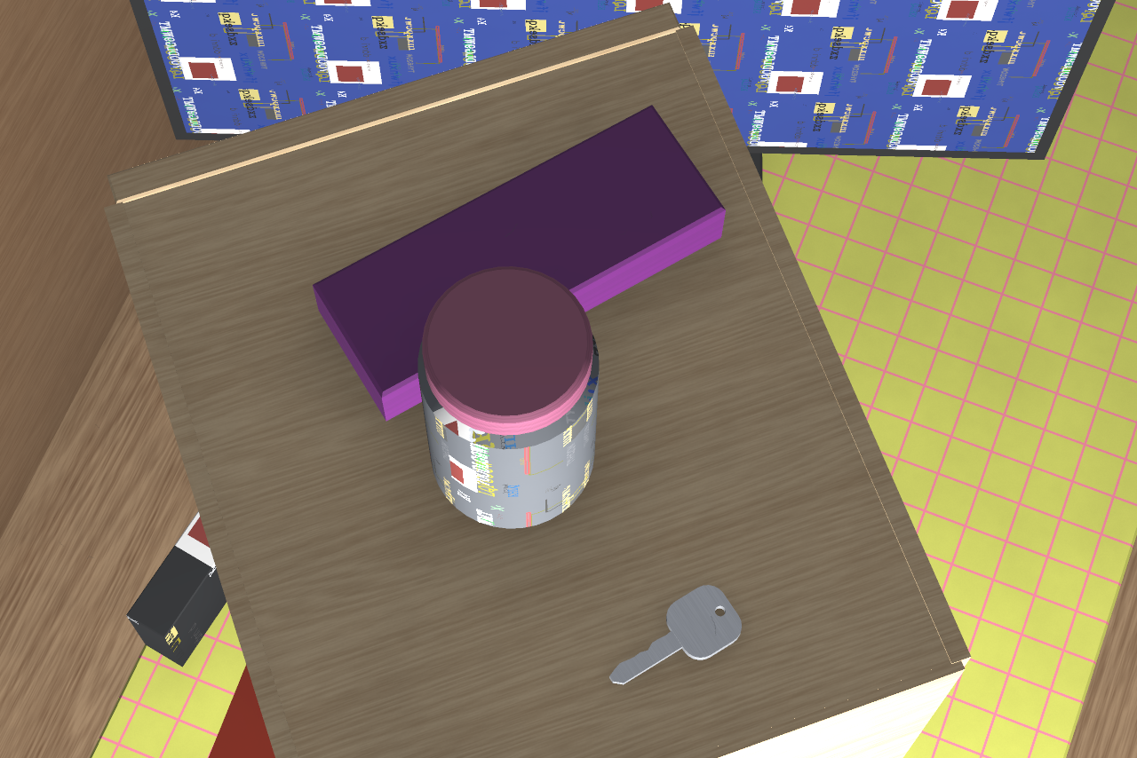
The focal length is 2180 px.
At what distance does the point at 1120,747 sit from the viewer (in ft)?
6.742

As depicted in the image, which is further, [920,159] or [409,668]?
[920,159]

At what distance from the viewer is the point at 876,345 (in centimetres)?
150.8

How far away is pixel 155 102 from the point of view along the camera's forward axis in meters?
2.103

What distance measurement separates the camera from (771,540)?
0.825 m

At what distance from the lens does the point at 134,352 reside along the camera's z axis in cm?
219.9

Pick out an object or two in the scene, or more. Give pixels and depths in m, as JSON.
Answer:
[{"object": "block", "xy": [535, 221], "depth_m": 0.844}, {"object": "jar", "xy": [510, 396], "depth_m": 0.725}]

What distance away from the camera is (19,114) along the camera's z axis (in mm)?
1815

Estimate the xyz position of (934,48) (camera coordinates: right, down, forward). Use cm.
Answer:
(22.7, -20.5, 134.9)

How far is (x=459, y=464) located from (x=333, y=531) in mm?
80

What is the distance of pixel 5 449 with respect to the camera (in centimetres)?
205.4

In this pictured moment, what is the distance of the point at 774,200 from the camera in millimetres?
1550

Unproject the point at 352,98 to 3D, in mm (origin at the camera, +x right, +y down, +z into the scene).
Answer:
(-142, -184, 1424)

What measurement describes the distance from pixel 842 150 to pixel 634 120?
63.8cm

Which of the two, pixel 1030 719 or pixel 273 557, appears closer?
pixel 273 557

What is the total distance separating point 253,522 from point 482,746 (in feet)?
0.404

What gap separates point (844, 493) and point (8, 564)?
4.738ft

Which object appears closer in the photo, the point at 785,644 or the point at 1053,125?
the point at 785,644
